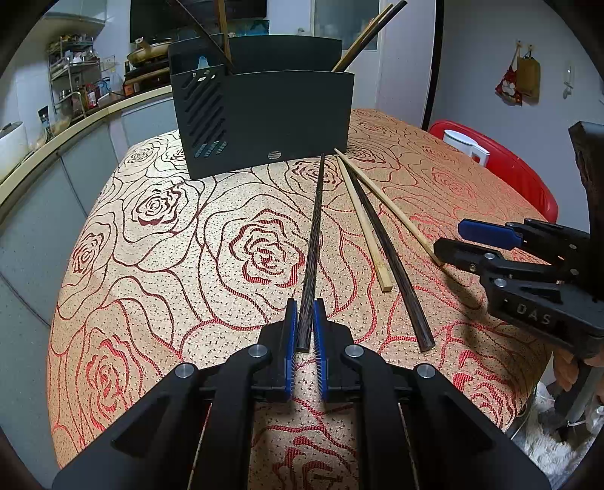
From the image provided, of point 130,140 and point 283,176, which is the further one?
point 130,140

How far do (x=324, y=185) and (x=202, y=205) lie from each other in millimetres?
123

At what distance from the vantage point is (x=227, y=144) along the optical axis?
23.1cm

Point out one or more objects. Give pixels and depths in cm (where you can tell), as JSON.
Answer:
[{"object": "dark chopstick", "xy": [315, 233], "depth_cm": 17.8}, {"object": "table", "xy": [170, 264], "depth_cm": 15.4}, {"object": "red stool", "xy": [510, 166]}, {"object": "dark utensil holder", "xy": [264, 113], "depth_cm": 22.1}, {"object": "white jug", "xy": [466, 145], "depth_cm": 56.7}, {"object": "kitchen counter", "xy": [57, 139]}]

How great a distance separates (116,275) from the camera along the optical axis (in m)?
0.143

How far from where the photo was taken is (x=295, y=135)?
0.837ft

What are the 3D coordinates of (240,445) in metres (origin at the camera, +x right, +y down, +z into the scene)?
(-0.015, 0.047, 0.040)

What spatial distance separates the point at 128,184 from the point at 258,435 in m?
0.329

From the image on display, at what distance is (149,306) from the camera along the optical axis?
0.418 feet

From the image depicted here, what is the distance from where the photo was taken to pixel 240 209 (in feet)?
0.658

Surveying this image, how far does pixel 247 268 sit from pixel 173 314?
59 mm

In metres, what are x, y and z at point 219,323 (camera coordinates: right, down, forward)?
(-0.048, 0.043, 0.124)

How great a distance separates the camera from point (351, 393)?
0.211ft

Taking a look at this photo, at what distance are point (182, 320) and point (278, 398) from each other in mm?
87

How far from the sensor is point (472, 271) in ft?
0.388

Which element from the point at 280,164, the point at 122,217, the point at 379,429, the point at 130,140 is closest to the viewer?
the point at 379,429

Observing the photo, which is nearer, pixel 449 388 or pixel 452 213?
pixel 449 388

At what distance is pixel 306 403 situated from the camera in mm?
95
